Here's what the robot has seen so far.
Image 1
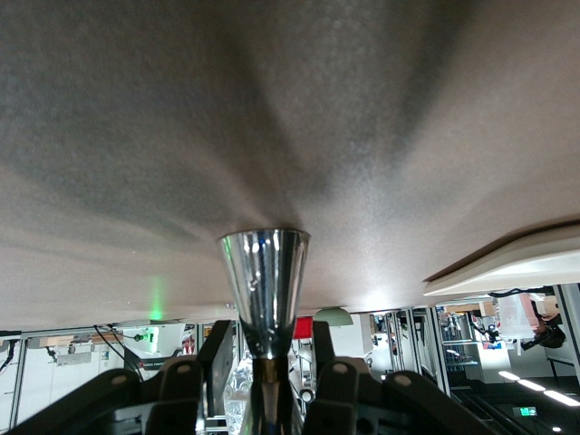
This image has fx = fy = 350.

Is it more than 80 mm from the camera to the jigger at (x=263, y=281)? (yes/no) yes
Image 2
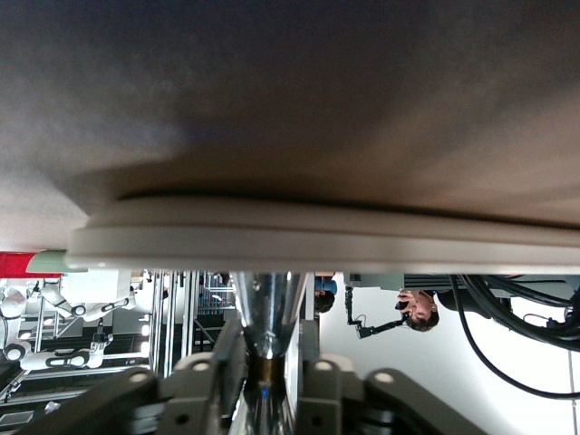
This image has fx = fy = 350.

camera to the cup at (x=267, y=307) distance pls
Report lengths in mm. 121 mm
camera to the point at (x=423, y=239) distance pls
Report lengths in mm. 79 mm
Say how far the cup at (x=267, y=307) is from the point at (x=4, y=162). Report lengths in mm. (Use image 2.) 82 mm
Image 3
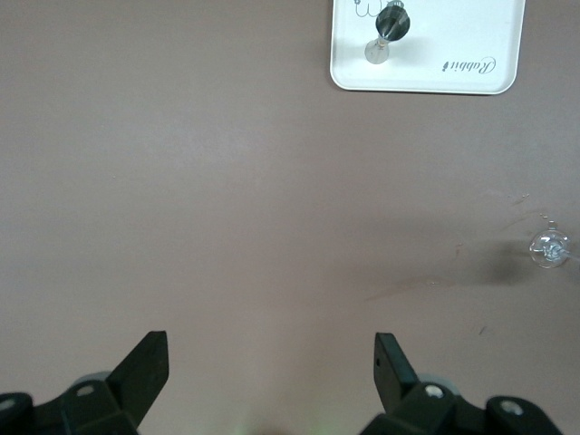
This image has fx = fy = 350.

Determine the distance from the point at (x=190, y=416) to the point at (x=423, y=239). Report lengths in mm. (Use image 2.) 71 mm
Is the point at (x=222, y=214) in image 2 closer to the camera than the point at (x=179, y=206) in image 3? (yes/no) yes
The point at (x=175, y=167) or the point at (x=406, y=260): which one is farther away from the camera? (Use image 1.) the point at (x=406, y=260)
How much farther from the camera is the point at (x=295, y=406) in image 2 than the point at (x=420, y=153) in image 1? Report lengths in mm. 53 mm
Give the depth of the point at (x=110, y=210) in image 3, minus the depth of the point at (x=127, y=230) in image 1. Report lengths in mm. 529 mm
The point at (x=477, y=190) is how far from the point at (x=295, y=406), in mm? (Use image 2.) 104 mm
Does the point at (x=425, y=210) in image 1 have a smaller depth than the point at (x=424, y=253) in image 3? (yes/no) yes
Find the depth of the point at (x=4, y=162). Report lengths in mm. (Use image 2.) 68 mm
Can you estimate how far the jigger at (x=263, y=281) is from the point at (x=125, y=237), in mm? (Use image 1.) 54 mm
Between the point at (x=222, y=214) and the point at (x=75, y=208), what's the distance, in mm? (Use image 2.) 87 mm
